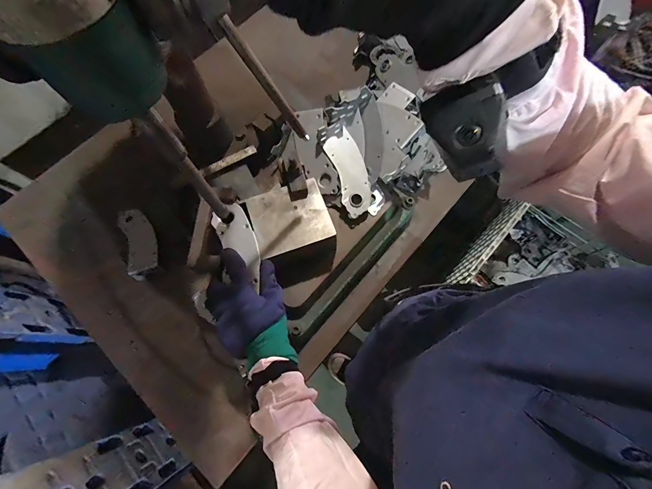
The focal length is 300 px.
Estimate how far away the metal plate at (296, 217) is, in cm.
51.2
